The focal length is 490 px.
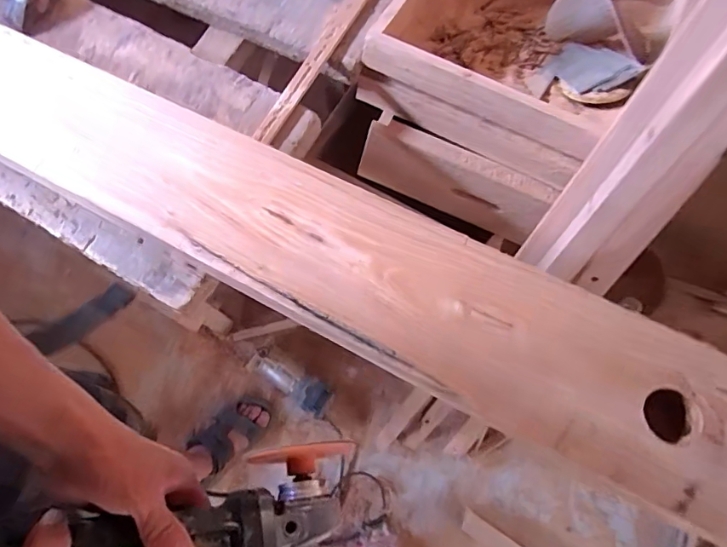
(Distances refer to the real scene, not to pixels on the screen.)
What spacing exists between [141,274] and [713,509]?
571 mm

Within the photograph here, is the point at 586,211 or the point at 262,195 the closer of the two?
the point at 262,195

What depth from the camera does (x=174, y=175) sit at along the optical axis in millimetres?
490

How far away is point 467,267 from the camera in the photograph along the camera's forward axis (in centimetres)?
46.9

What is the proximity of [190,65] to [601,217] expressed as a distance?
1.771 feet

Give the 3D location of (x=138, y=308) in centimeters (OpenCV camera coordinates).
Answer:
(-57.8, 8.7, 122.0)

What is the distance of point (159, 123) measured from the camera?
1.669 ft

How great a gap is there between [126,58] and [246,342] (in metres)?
0.738

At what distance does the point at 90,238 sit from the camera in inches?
22.30

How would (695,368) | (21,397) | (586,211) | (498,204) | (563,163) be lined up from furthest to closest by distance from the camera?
(498,204) > (563,163) > (586,211) > (695,368) > (21,397)

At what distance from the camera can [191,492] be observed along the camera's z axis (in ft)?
1.285

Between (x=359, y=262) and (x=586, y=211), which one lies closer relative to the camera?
(x=359, y=262)

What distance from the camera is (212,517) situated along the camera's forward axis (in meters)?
0.378

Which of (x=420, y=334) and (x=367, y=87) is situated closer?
(x=420, y=334)

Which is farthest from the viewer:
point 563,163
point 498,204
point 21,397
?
point 498,204

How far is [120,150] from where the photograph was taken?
50.0 cm

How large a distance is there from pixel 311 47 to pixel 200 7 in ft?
0.621

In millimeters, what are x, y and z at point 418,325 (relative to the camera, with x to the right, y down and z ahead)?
(48, 45, 453)

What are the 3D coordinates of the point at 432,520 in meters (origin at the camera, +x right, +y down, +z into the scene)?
(0.143, 0.522, 1.105)

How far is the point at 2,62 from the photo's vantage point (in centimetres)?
54.3

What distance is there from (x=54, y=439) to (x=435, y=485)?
3.084ft

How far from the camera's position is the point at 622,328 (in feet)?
1.490

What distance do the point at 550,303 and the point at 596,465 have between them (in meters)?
0.133
